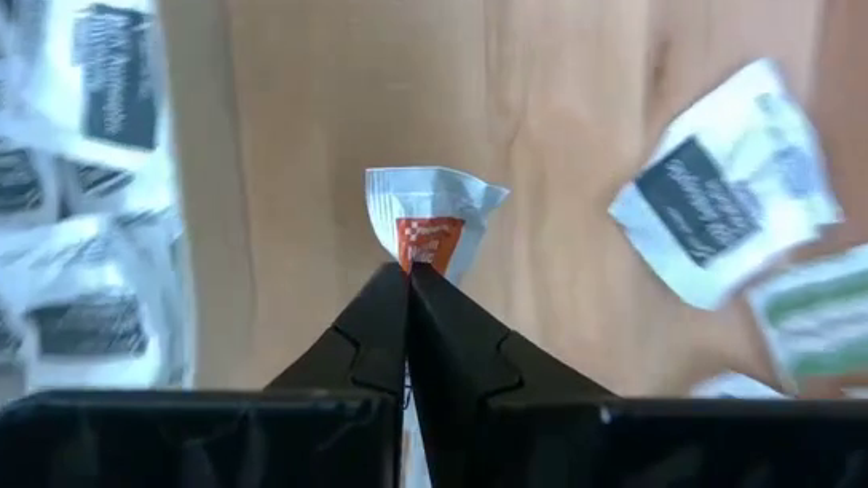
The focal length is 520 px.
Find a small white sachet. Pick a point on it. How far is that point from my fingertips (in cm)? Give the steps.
Where the fingertips would meet: pixel (412, 296), depth ≈ 11.0 cm
Small white sachet: pixel (728, 201), depth ≈ 14.6 cm
Forward = object depth - fingertip depth = 14.6 - 11.0 = 3.6 cm
Right of the fingertips ≈ 9.4 cm
Down from the fingertips ≈ -2.0 cm
Total distance = √(forward² + right² + down²) = √(3.6² + 9.4² + (-2.0)²) = 10.3 cm
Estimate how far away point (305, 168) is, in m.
0.16
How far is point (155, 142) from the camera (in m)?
0.14
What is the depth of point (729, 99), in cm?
14.2
